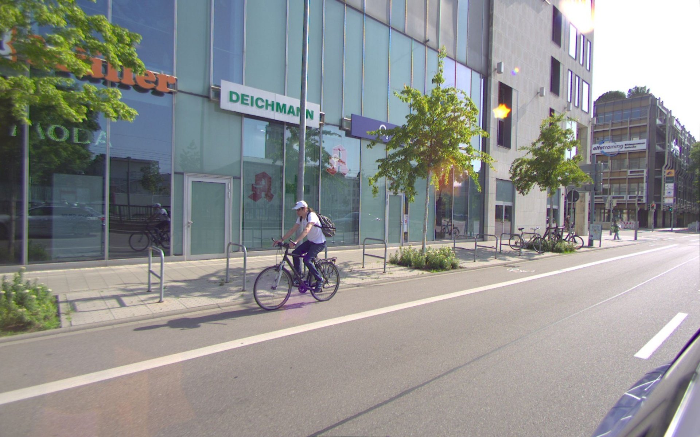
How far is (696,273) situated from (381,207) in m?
9.90

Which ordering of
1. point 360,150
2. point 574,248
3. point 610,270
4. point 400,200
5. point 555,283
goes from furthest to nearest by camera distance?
point 574,248, point 400,200, point 360,150, point 610,270, point 555,283

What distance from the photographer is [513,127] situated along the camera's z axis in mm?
22035

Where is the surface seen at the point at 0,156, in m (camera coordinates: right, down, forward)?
(-8.37, -1.35, 8.78)

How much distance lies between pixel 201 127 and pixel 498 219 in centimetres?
1711

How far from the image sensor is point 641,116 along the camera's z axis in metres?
58.9

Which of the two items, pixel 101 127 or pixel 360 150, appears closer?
pixel 101 127

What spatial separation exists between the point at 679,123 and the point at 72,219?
266 feet

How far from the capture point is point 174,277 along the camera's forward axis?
793 centimetres

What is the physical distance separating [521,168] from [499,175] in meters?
1.47

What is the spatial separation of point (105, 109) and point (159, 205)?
14.5ft

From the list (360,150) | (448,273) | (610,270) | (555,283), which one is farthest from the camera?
(360,150)

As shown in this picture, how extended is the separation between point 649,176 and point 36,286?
72662 millimetres

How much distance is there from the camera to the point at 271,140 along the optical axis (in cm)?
1648

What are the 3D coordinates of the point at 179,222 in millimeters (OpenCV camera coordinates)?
(-4615, 224, 10104)

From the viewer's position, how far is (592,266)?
38.1 ft

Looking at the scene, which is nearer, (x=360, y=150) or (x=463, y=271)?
(x=463, y=271)

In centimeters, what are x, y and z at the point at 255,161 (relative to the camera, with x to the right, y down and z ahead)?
(-289, -166, 1169)

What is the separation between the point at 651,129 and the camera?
186ft

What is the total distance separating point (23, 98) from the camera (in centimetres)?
523

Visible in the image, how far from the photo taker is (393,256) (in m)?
11.5

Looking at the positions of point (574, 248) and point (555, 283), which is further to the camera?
point (574, 248)

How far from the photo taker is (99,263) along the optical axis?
888 centimetres
